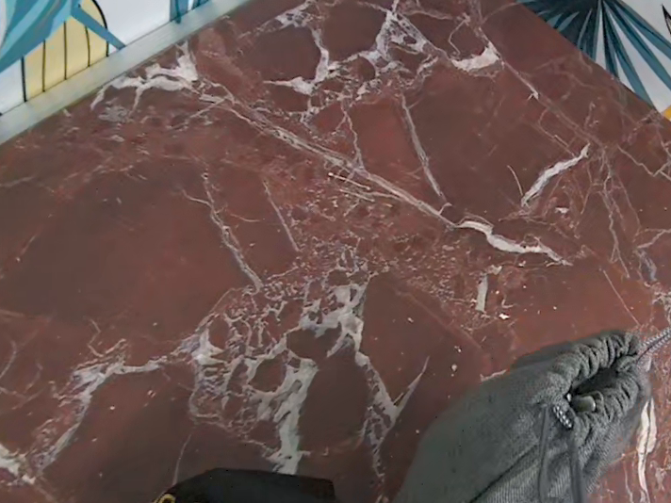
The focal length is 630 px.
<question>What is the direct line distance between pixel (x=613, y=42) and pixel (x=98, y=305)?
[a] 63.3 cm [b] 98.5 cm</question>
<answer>[a] 63.3 cm</answer>
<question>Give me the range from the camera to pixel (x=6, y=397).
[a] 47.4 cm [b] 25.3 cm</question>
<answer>[a] 47.4 cm</answer>
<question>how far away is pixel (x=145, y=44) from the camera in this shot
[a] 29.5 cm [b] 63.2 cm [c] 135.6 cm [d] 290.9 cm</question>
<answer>[b] 63.2 cm</answer>
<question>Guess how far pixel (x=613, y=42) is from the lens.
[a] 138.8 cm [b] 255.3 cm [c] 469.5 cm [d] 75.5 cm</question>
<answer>[d] 75.5 cm</answer>
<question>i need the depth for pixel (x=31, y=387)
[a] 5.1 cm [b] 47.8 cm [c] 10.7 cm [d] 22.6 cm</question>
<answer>[b] 47.8 cm</answer>
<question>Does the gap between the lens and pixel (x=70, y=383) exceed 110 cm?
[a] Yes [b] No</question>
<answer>[b] No</answer>
